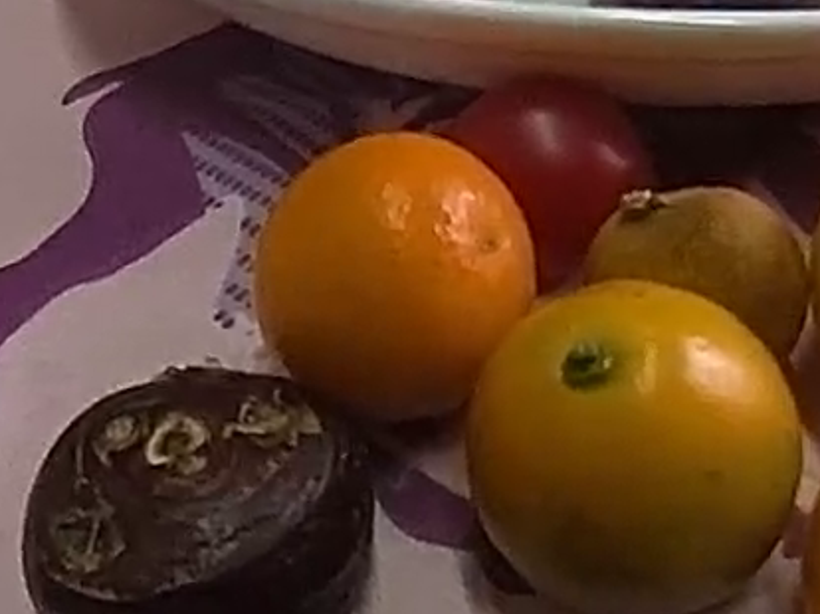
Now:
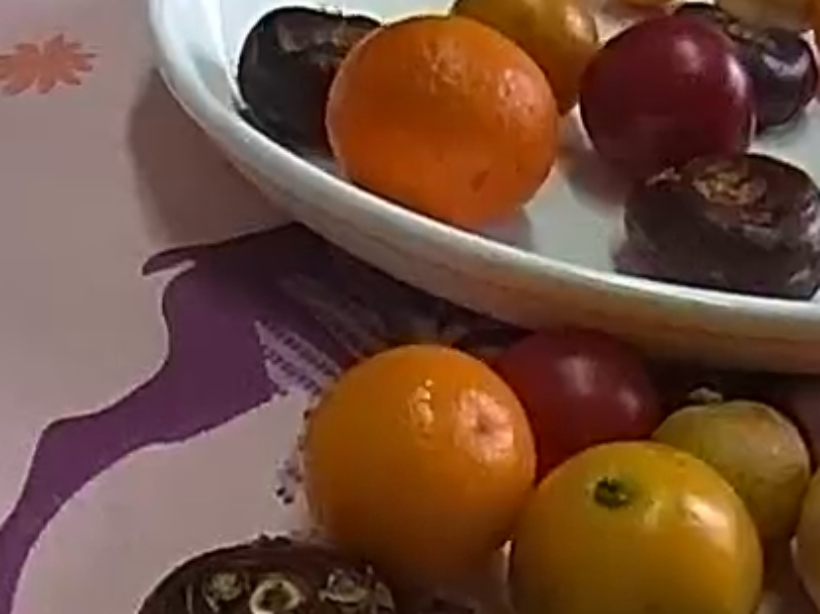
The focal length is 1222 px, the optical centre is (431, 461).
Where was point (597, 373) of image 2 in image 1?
[566, 127]
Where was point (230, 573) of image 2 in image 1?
[128, 417]
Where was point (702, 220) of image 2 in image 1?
out of view
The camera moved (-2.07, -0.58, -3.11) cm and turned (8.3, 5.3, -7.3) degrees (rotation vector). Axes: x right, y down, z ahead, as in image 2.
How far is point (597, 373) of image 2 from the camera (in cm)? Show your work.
Same point in image 1: (566, 127)
Lens distortion: too large to triangulate
Estimated depth: about 20.2 cm
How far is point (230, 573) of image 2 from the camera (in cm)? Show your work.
Same point in image 1: (128, 417)
Lens distortion: small
Without the rotation = (128, 417) rotated by (-8.3, -5.3, 7.3) degrees = (1, 549)
Shift in x = 1 - 230 = -229 px
Pixels from centre = 1 - 431 = -430 px
Depth = (focal length * move right - pixels from centre * move ahead) / shift = (1222 * (-2.07) - (-430) * (-3.11)) / (-229) = (-2529.54 - 1337.3) / (-229) = -3866.84 / (-229) = 16.9 cm
